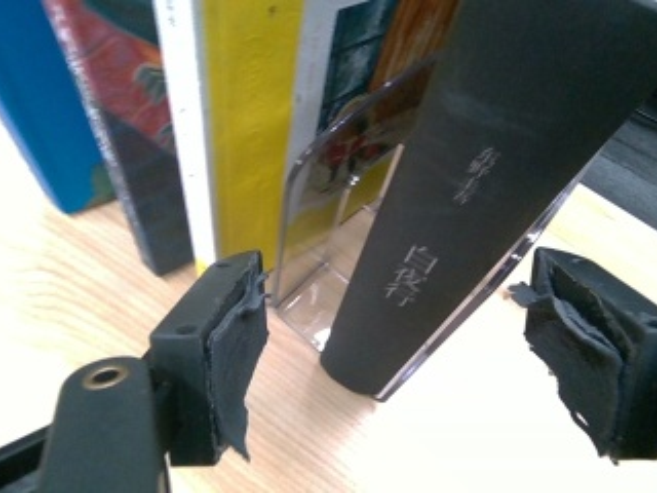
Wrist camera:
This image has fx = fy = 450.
In this picture, how far from the camera is the surface at column 109, row 31?
(a) 7.8 cm
(b) 14.7 cm
b
In terms of distance to the camera, which is greater: the surface at column 446, row 107 or the surface at column 7, row 204?
(a) the surface at column 446, row 107
(b) the surface at column 7, row 204
b
Say the depth of the surface at column 518, row 459.
(a) 23.3 cm
(b) 6.2 cm
(c) 3.2 cm
(d) 12.0 cm
a
Estimate the distance between the camera and the surface at column 284, row 405.
(a) 2.4 cm
(b) 23.2 cm
(c) 5.1 cm
(d) 10.9 cm
b
Along the viewing direction, how far away is the surface at column 600, row 323?
(a) 1.5 cm
(b) 3.3 cm
(c) 7.2 cm
c
Please compute the straight-line distance between the surface at column 508, row 216 and the surface at column 7, row 204.
(a) 46.7 cm
(b) 28.5 cm
(c) 10.6 cm
(d) 17.4 cm
b
Next, the distance between the surface at column 600, row 323 and the surface at column 446, row 107.
(a) 5.2 cm
(b) 9.3 cm
a
depth from camera for the surface at column 508, row 216
(a) 7.2 cm
(b) 10.6 cm
b
